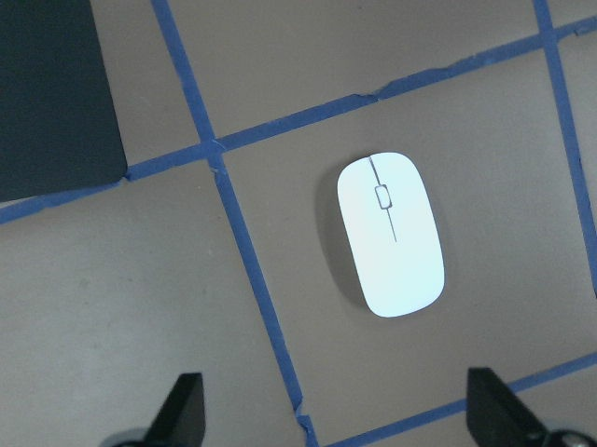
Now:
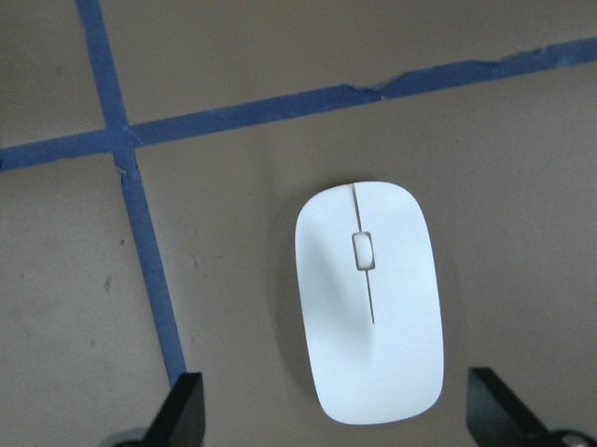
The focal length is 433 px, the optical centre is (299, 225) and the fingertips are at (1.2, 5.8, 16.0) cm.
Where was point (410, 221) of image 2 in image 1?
[410, 173]
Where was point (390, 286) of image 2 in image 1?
[403, 215]
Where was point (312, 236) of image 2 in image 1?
[349, 191]
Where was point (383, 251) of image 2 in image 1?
[396, 194]
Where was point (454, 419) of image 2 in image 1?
[455, 304]
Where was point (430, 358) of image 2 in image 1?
[434, 259]
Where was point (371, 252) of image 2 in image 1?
[388, 197]
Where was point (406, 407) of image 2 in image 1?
[424, 297]
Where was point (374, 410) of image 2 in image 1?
[403, 301]
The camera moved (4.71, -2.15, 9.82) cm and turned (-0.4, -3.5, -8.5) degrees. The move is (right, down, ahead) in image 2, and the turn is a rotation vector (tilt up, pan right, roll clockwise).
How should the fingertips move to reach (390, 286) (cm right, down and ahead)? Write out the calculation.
Match in image 1: (403, 215)
Lens distortion: small
Without the rotation = (403, 215) rotated by (0.4, 3.5, 8.5) degrees = (432, 230)
Shift in y = 230 − 286 = -56 px
Pixels from centre = 230 − 225 = 5 px
Depth = (focal length × move down − pixels from centre × move ahead) ÷ shift = (433 × (-2.15) − 5 × 9.82) ÷ (-56) = (-930.95 − 49.1) ÷ (-56) = -980.05 ÷ (-56) = 17.5 cm
Right of the camera = (x − centre x) × depth ÷ focal length = (390 − 299) × 17.5 ÷ 433 = 3.7 cm
Down from the camera = (y − centre y) × depth ÷ focal length = (286 − 225) × 17.5 ÷ 433 = 2.5 cm
From the fingertips = (right, down, depth) − fingertips = (3.7, 2.5, 17.5) − (1.2, 5.8, 16.0) = (2.5, -3.3, 1.5) cm
If I closed now, would that point be between the fingertips? no
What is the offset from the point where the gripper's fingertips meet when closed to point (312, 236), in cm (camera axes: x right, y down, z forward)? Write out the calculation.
Match in image 1: (349, 191)
Lens distortion: small
Without the rotation = (349, 191) rotated by (0.4, 3.5, 8.5) degrees = (381, 197)
Shift in x = 381 − 312 = 69 px
Pixels from centre = 381 − 299 = 82 px
Depth = (focal length × move right − pixels from centre × move ahead) ÷ shift = (433 × 4.71 − 82 × 9.82) ÷ 69 = (2039.43 − 805.24) ÷ 69 = 1234.19 ÷ 69 = 17.9 cm
Right of the camera = (x − centre x) × depth ÷ focal length = (312 − 299) × 17.9 ÷ 433 = 0.5 cm
Down from the camera = (y − centre y) × depth ÷ focal length = (236 − 225) × 17.9 ÷ 433 = 0.5 cm
From the fingertips = (right, down, depth) − fingertips = (0.5, 0.5, 17.9) − (1.2, 5.8, 16.0) = (-0.7, -5.3, 1.9) cm
If I closed now, would that point be between the fingertips? no
